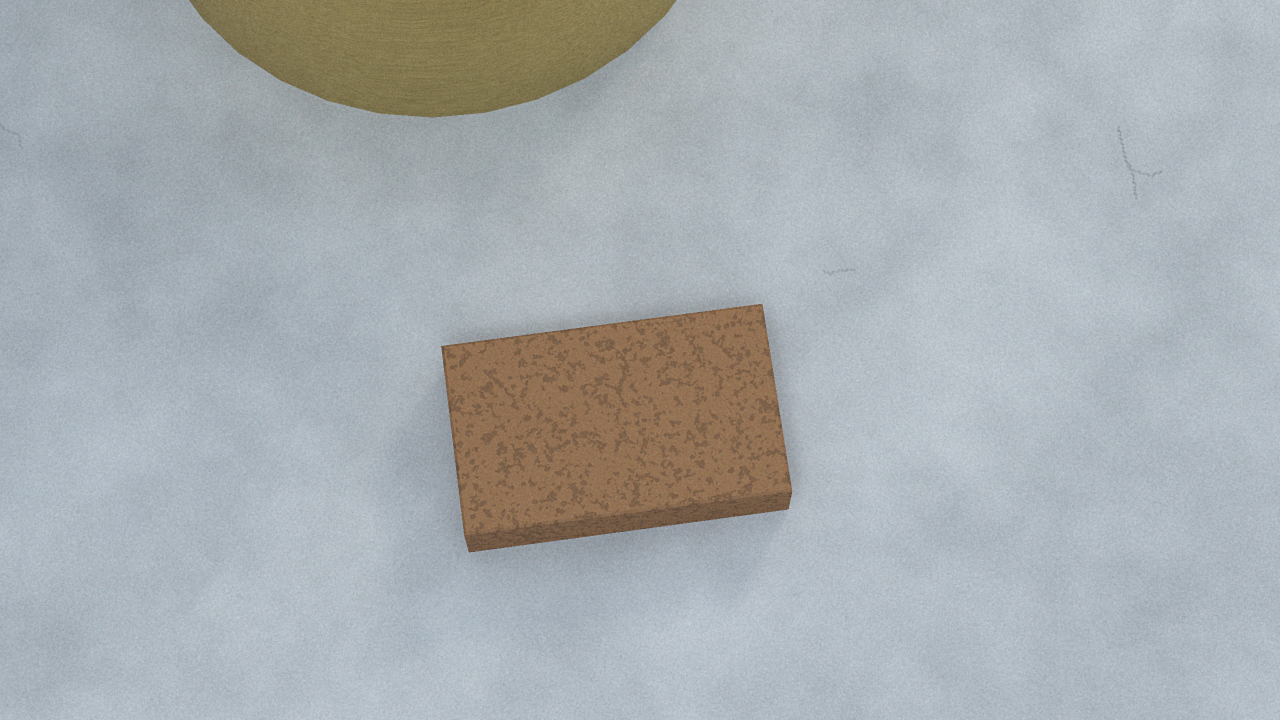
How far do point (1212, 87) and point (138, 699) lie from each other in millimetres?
385

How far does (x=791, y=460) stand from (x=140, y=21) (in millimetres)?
253

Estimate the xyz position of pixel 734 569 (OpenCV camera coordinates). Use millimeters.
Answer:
(29, 63, 819)

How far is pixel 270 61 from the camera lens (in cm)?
85.2

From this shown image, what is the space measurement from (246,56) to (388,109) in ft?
0.164

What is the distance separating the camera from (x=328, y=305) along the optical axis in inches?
33.21

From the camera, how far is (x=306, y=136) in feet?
2.822

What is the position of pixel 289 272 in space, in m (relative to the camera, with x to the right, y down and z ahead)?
(-0.109, -0.027, 0.847)

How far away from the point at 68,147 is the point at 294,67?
3.08 inches

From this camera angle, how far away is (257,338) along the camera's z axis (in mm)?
840

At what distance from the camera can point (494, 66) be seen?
828 mm

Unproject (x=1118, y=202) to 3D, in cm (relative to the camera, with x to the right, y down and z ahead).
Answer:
(15.0, -4.9, 85.3)

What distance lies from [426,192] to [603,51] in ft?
0.234

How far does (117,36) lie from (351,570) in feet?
0.632

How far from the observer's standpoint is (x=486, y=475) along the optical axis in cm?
80.3

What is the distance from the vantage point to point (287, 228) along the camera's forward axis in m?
0.851

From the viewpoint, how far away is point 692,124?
861 millimetres

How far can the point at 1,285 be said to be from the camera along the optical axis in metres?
0.846
